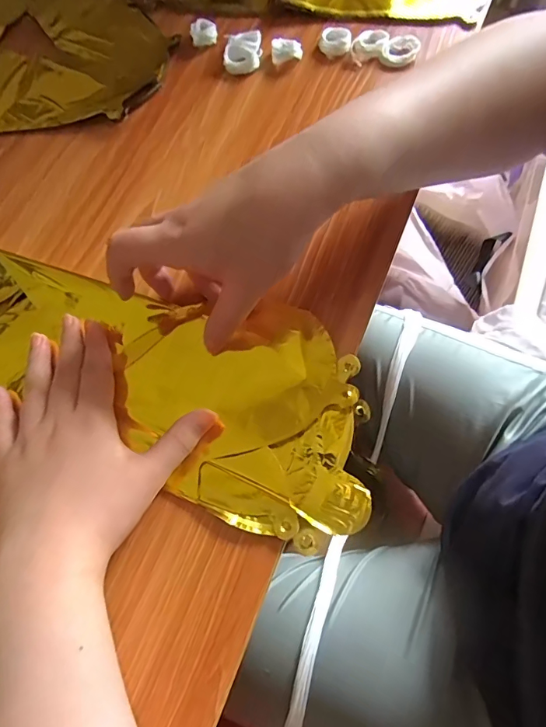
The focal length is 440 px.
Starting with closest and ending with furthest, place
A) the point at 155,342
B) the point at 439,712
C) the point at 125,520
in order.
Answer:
1. the point at 125,520
2. the point at 155,342
3. the point at 439,712

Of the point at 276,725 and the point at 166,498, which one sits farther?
the point at 276,725

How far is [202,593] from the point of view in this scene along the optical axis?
0.832 ft

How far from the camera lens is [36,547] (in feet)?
0.735

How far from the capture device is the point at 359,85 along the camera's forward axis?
39.1 cm

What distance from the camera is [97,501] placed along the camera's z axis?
24.1 cm

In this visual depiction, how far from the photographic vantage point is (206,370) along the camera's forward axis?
0.299 m

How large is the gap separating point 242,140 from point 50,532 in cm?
33.7

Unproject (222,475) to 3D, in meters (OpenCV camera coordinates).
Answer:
(-0.032, 0.071, 0.275)

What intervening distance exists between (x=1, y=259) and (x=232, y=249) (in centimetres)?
21.4

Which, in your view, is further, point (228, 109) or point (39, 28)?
point (39, 28)

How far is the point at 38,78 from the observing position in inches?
16.30

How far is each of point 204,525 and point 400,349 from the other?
33.9 cm

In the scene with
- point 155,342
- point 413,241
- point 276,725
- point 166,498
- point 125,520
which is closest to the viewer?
point 125,520

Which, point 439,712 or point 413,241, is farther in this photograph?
point 413,241

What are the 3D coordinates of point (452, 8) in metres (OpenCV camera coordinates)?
(0.172, -0.341, 0.418)

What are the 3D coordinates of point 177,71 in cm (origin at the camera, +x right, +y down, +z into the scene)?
(-9.0, -27.6, 41.2)

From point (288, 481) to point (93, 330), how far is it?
0.170 meters

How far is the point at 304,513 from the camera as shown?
0.858 feet

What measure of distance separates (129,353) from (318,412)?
0.461ft

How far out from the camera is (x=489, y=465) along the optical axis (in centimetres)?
43.6

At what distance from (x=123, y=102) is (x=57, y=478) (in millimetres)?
322

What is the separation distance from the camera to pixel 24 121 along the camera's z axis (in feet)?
1.294
